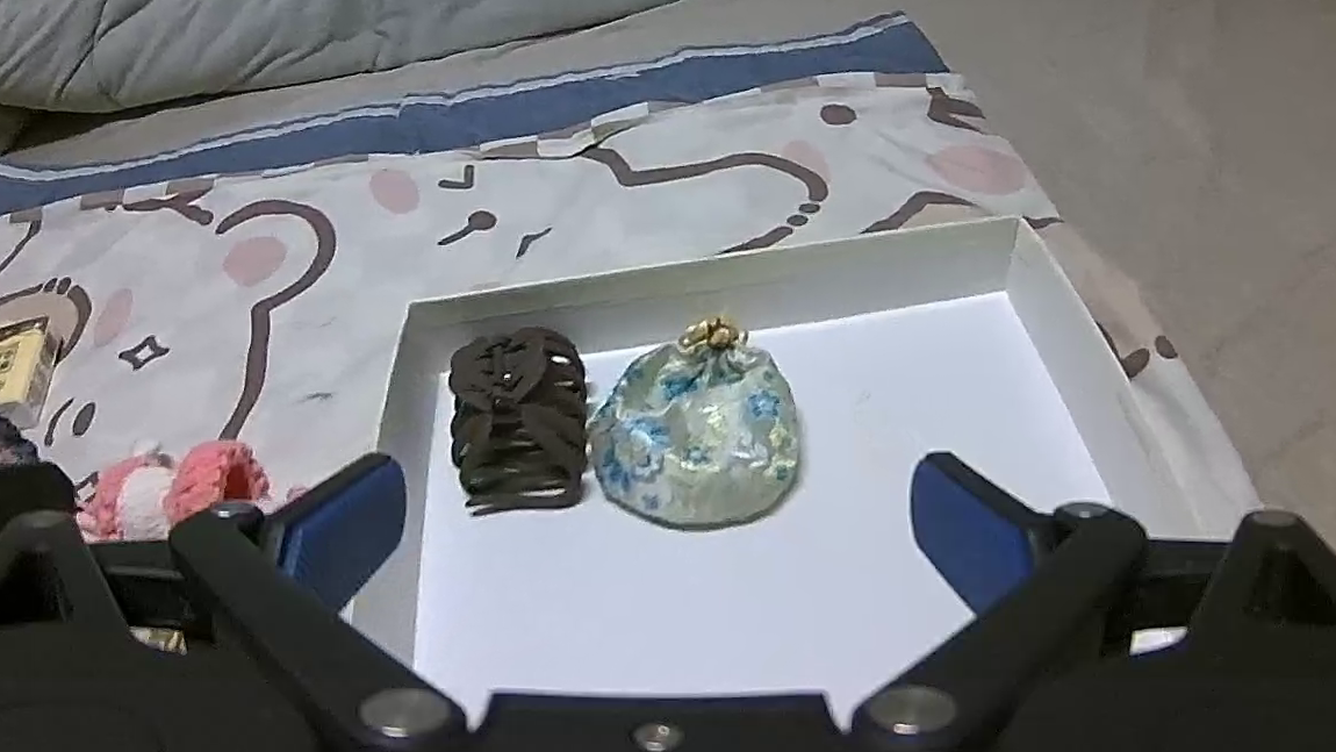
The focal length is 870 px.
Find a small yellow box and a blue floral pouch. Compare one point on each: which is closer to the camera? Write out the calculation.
Small yellow box: pixel (15, 362), depth ≈ 41.4 cm
Blue floral pouch: pixel (701, 443), depth ≈ 35.3 cm
Comparison: 35.3 < 41.4
Closer: blue floral pouch
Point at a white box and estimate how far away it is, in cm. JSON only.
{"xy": [1067, 309], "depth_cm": 37.0}
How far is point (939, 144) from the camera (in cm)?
52.5
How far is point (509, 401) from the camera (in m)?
0.357
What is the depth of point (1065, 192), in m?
0.517
